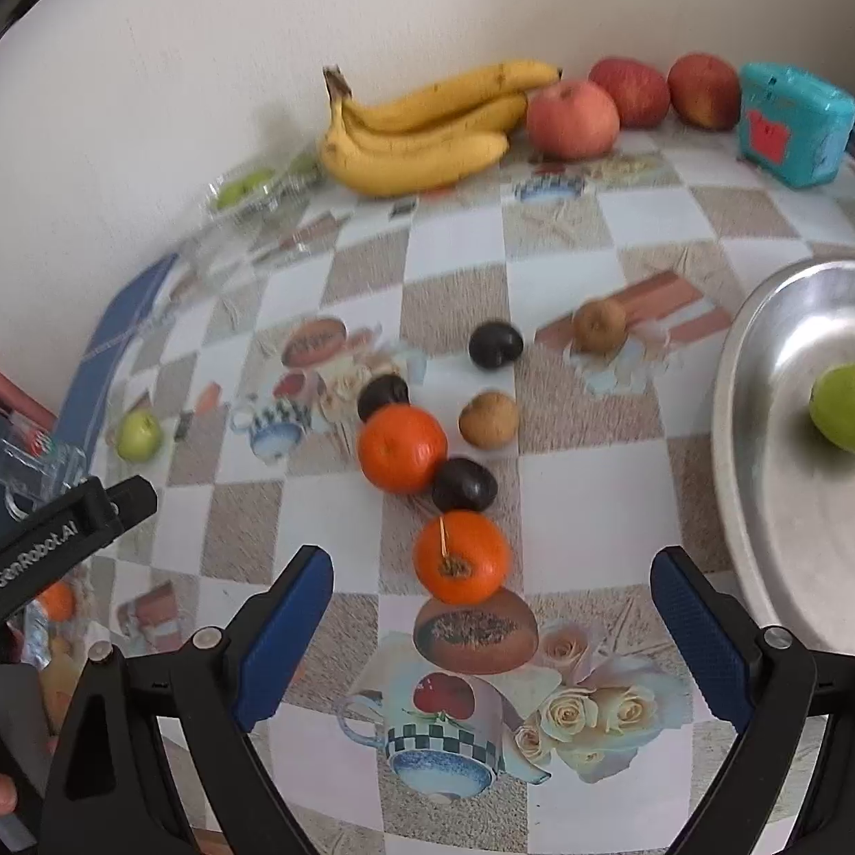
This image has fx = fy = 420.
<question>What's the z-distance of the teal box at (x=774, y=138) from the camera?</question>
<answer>The teal box at (x=774, y=138) sits about 0.197 metres away.</answer>
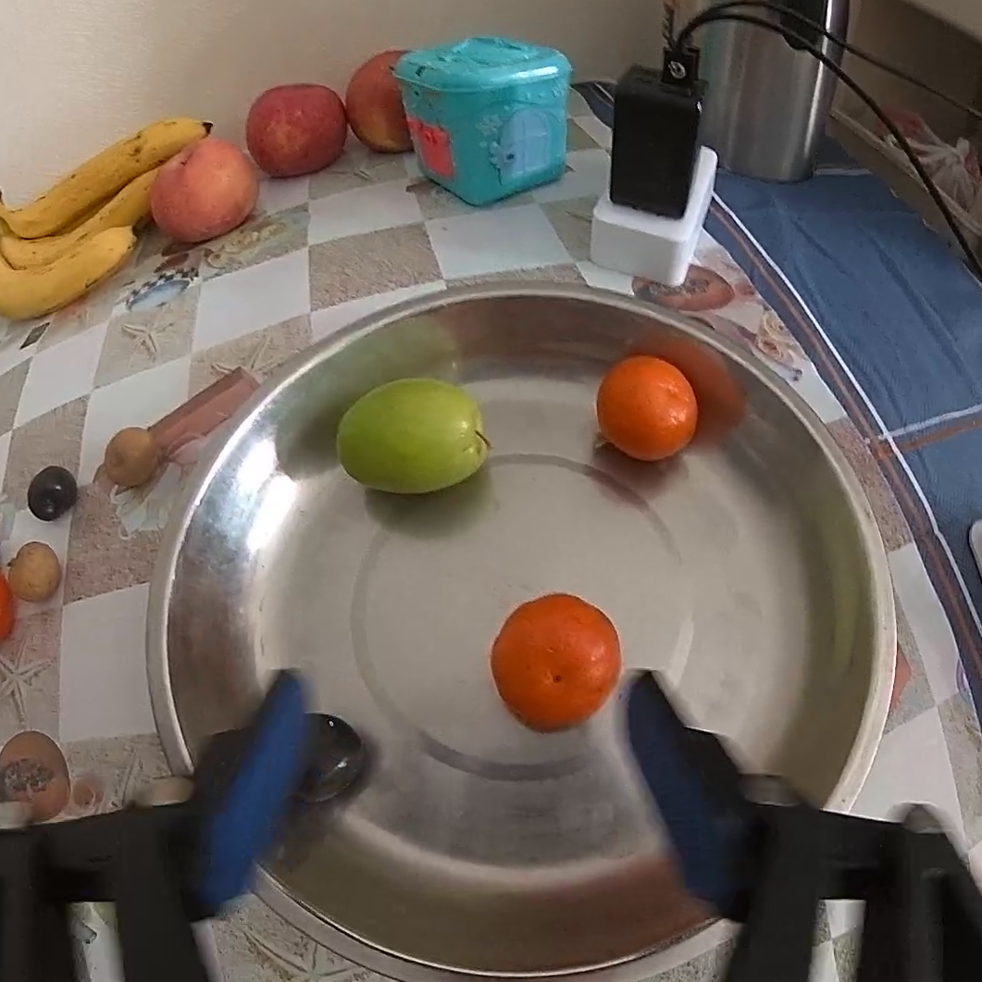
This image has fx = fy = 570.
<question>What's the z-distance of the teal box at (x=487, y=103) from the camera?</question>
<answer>The teal box at (x=487, y=103) sits about 0.223 metres away.</answer>
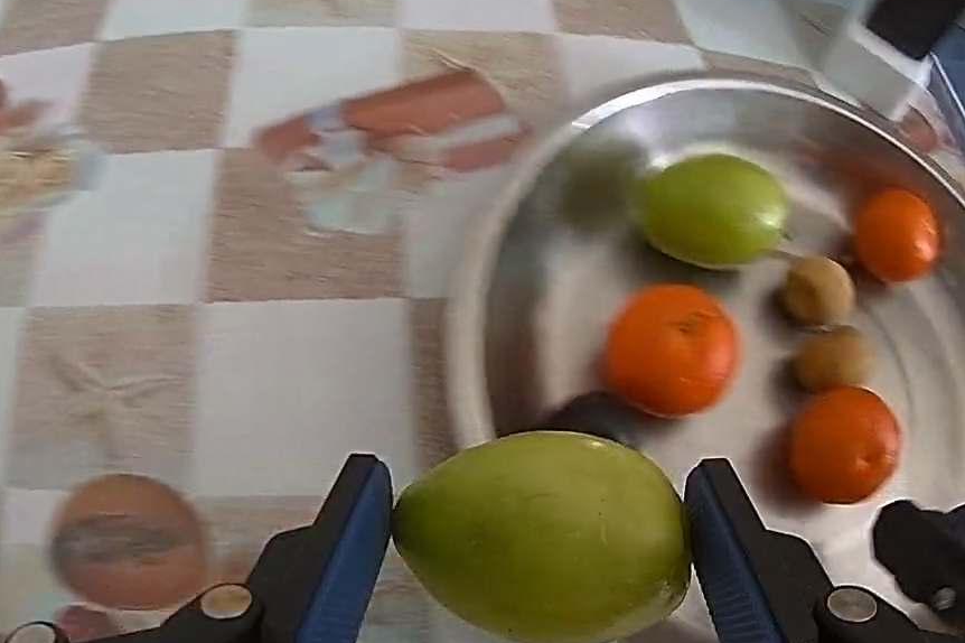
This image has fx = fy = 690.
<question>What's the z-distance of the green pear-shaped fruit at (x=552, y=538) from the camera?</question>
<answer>The green pear-shaped fruit at (x=552, y=538) sits about 0.100 metres away.</answer>
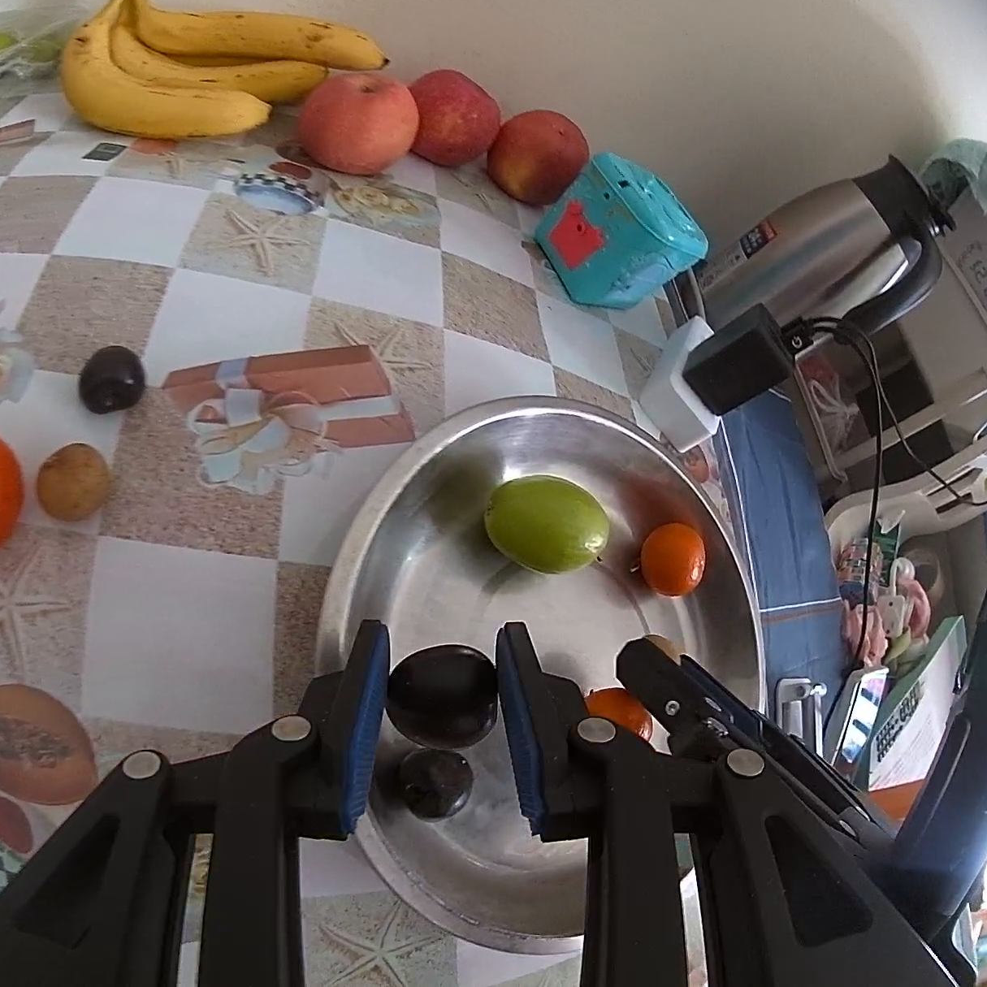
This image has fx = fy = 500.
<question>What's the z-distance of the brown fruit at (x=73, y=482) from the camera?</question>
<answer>The brown fruit at (x=73, y=482) sits about 0.126 metres away.</answer>
